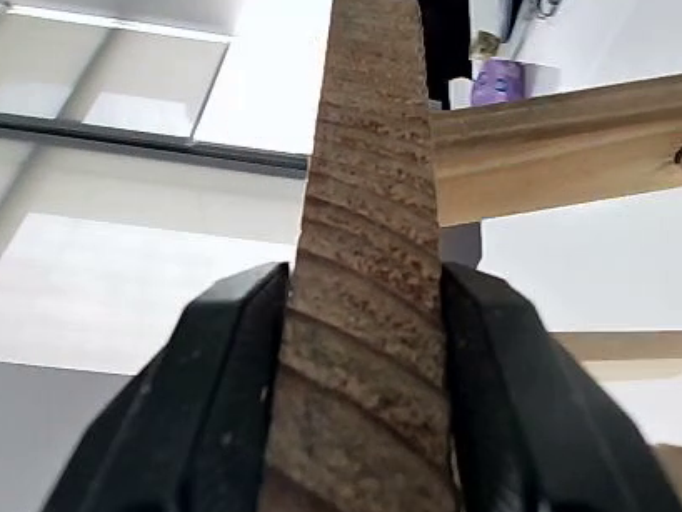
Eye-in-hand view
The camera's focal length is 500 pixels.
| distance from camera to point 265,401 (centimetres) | 7.7 |
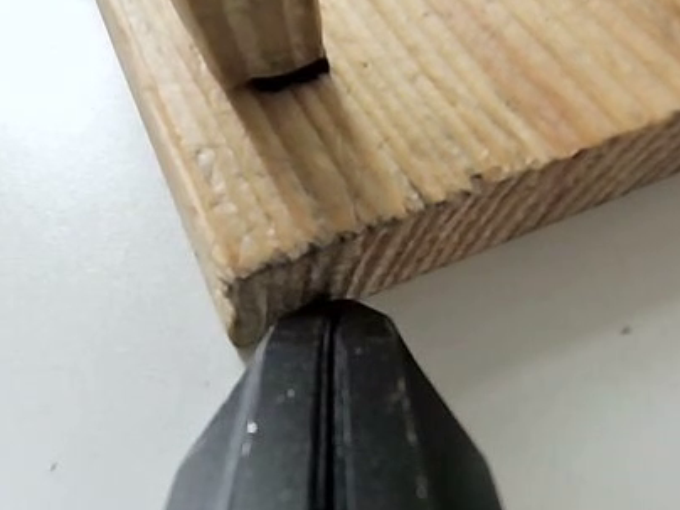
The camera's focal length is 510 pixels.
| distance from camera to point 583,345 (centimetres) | 9.4 |
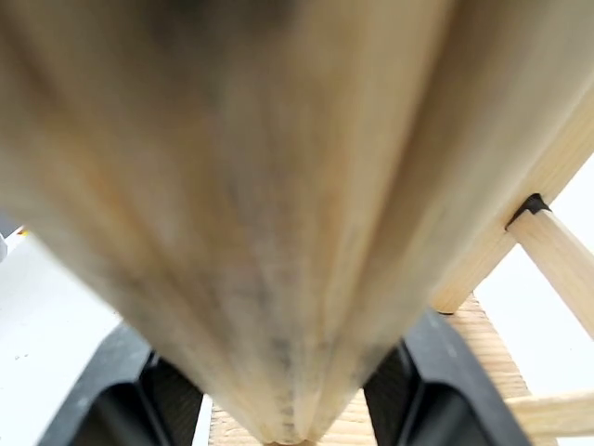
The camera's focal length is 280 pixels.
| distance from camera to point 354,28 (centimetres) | 3.3 |
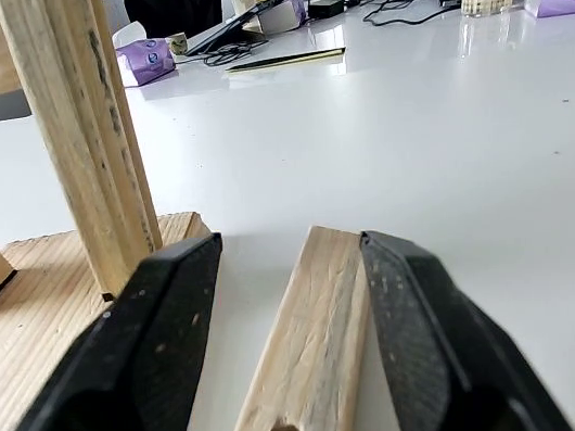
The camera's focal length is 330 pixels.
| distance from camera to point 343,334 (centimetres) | 12.4 |
